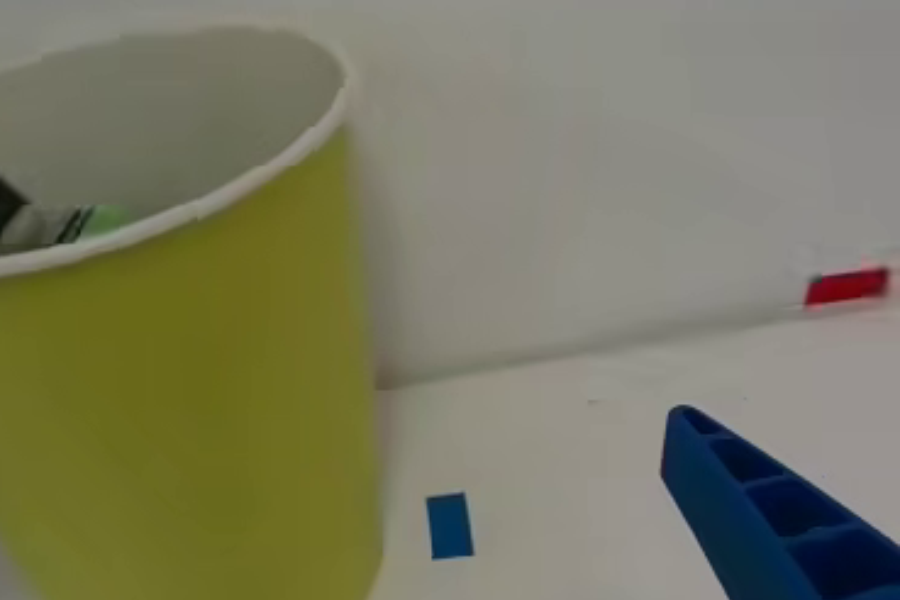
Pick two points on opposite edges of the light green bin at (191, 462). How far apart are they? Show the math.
Physical size ~ 28.3 cm
Opposite edges: (10, 69), (370, 594)
Size in pixels = sqrt((370 - 10)**2 + (594 - 69)**2) = 637 px
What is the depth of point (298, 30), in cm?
39.9
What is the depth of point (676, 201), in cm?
49.9
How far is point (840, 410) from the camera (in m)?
0.464
